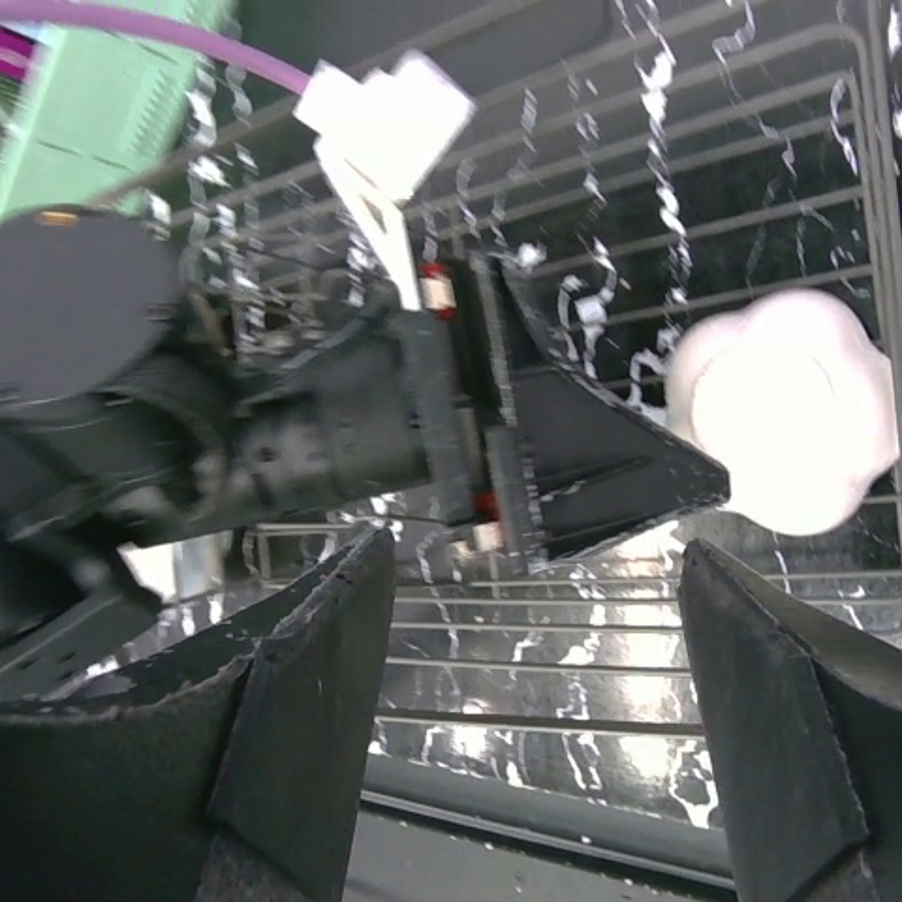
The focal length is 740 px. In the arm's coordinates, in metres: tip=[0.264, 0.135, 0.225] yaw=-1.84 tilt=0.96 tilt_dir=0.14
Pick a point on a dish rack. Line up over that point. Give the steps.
Dish rack: pixel (733, 117)
Where the gripper would land: (709, 506)
Error right in the image ~ -0.012 m, ignoring height (the point only appears right of the landing spot because of the viewpoint)
Error up in the image ~ 0.167 m
Image right, in the arm's axes = (cos(yaw), sin(yaw)) = (cos(-1.84), sin(-1.84)) = (-0.266, -0.964)
Image up, in the arm's axes = (-sin(yaw), cos(yaw)) = (0.964, -0.266)
Move = error right * image right + error up * image up = -0.012 * (-0.266, -0.964) + 0.167 * (0.964, -0.266) = (0.164, -0.033) m
New position = tip + move = (0.264, 0.135) + (0.164, -0.033) = (0.428, 0.102) m
Length of the move = sqrt(0.164**2 + (-0.033)**2) = 0.167 m
Lined up before moving (within 0.02 m)? 0.167 >= 0.02, so no
